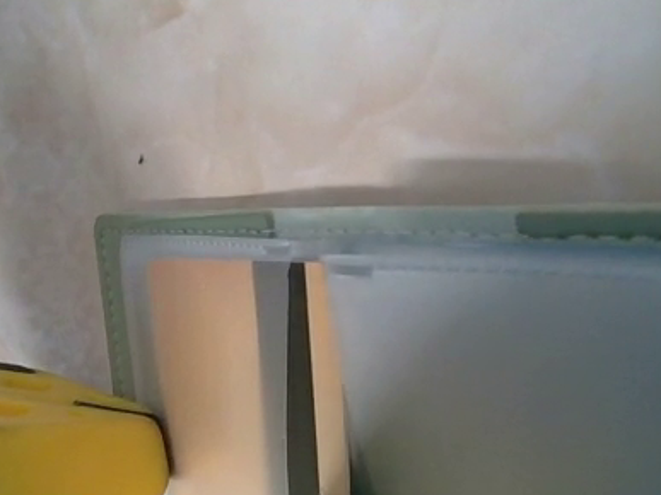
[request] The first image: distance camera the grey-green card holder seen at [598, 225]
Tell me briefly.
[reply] Approximately 0.069 m.
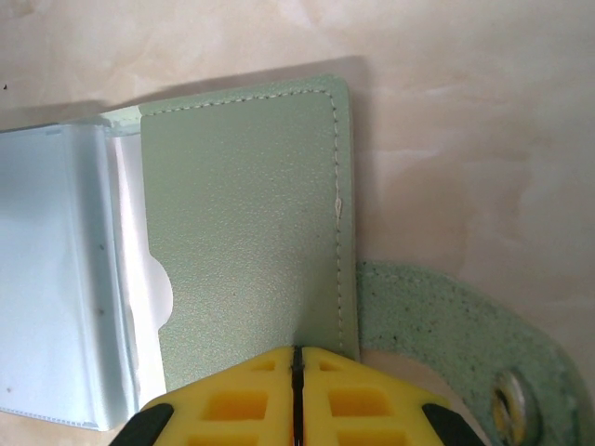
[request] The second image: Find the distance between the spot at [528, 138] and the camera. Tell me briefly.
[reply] 0.070 m from the camera.
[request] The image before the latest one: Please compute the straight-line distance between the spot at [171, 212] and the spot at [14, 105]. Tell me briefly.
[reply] Somewhere around 0.072 m.
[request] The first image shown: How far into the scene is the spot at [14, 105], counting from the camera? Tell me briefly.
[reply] Looks like 0.171 m.
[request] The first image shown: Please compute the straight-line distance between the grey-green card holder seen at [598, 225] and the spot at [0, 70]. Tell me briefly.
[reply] Straight line: 0.157 m.
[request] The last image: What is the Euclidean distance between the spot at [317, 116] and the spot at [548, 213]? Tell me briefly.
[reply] Best guess: 0.051 m.
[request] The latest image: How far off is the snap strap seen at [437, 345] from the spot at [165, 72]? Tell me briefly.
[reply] Looks like 0.101 m.
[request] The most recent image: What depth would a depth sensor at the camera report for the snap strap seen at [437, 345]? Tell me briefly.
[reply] 0.081 m from the camera.
